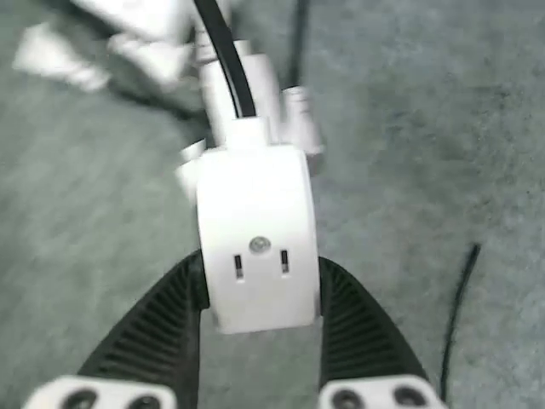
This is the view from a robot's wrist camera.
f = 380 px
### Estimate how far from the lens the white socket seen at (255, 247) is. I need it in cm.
Around 10.8 cm

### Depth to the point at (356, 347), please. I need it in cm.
Around 9.0 cm

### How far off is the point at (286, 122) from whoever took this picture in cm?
Around 22.3 cm

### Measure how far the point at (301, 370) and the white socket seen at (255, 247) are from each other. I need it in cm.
Around 19.0 cm

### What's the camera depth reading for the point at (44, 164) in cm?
Around 22.2 cm

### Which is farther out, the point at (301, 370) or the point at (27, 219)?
The point at (301, 370)

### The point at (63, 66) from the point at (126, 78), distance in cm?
Around 3.1 cm

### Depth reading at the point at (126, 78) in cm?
Around 21.7 cm

